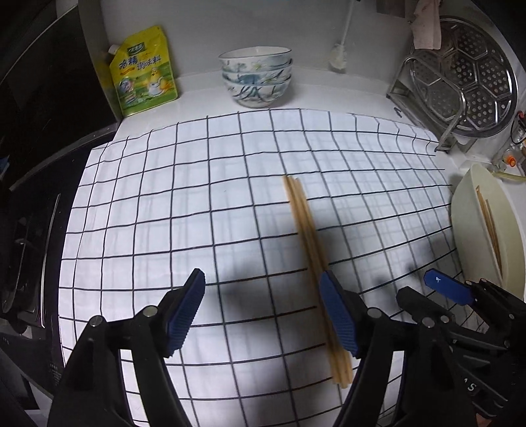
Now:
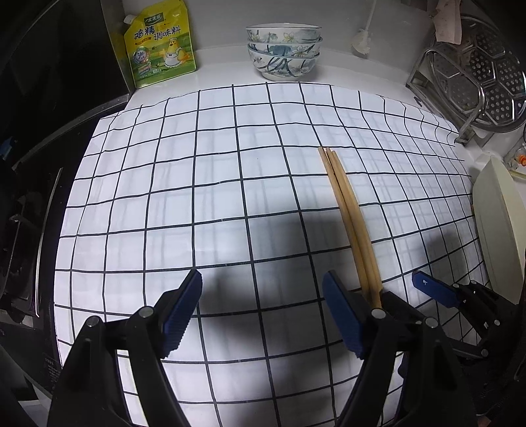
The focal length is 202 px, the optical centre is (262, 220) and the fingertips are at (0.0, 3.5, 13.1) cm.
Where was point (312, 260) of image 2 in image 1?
[269, 282]
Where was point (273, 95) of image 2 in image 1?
[243, 124]
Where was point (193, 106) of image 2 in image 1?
[172, 139]
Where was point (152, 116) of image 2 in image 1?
[137, 149]
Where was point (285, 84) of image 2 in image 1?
[255, 112]
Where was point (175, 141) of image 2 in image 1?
[156, 175]
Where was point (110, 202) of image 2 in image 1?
[104, 230]
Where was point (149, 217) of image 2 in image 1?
[136, 244]
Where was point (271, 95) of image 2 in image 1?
[241, 125]
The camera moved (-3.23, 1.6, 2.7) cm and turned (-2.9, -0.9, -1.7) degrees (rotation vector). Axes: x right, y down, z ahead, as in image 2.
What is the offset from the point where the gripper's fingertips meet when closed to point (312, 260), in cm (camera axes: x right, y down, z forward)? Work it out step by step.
Same point in image 1: (269, 282)
Lens distortion: small
With the camera's turn undone = (269, 282) rotated by (2.9, 0.9, 1.7) degrees = (270, 271)
Disparity in x = 270 - 312 = -42 px
Pixels from centre = 270 - 262 = 8 px
Depth = (focal length * move right - pixels from centre * move ahead) / disparity = (202 * (-3.23) - 8 * 2.7) / (-42) = (-652.46 - 21.6) / (-42) = -674.06 / (-42) = 16.0 cm
Right of the camera ~ 4.1 cm
Down from the camera ~ 3.3 cm
From the fingertips = (right, down, depth) - fingertips = (4.1, 3.3, 16.0) - (0.0, 3.5, 13.1) = (4.1, -0.2, 2.9) cm
Between the fingers? no
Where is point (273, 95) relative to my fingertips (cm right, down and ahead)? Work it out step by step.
Same point in image 1: (243, 124)
Lens distortion: too large to triangulate
Depth by eye ~ 23.1 cm
Right of the camera ~ 1.4 cm
Down from the camera ~ -16.7 cm
From the fingertips = (right, down, depth) - fingertips = (1.4, -16.7, 23.1) - (0.0, 3.5, 13.1) = (1.4, -20.2, 10.0) cm
Between the fingers? no
